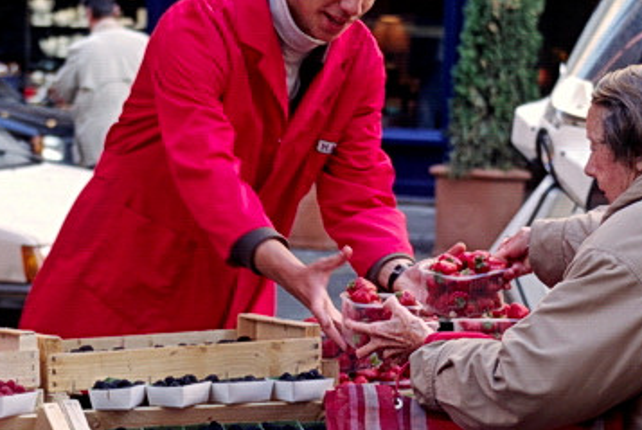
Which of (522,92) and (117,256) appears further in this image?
(522,92)

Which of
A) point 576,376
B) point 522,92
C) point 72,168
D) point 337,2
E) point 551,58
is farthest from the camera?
point 551,58

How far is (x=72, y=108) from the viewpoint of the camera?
1269cm

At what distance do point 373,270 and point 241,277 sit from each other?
45 centimetres

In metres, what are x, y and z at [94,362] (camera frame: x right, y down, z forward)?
(-0.59, 0.38, 4.57)

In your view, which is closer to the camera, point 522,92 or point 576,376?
point 576,376

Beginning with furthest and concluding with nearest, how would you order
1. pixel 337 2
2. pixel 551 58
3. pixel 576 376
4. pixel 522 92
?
pixel 551 58 > pixel 522 92 > pixel 337 2 > pixel 576 376

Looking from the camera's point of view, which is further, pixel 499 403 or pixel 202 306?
pixel 202 306

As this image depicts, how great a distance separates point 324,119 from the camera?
4851 mm

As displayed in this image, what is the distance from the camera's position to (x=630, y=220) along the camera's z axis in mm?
3446

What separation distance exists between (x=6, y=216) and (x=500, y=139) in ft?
17.7

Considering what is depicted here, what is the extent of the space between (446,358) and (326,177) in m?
1.50

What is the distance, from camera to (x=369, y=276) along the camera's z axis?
4812mm

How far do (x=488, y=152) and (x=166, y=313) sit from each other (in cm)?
907

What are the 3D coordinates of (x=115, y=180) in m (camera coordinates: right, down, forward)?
(-0.57, -0.09, 4.91)

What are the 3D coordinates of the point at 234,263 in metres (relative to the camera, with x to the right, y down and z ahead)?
(-0.21, 0.12, 4.37)

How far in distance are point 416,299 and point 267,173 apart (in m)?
0.84

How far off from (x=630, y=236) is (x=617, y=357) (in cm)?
23

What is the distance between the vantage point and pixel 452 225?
1405cm

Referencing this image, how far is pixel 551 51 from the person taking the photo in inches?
682

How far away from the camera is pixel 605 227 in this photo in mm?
3479

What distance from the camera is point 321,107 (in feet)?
15.8

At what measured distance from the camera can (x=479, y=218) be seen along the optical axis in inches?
550
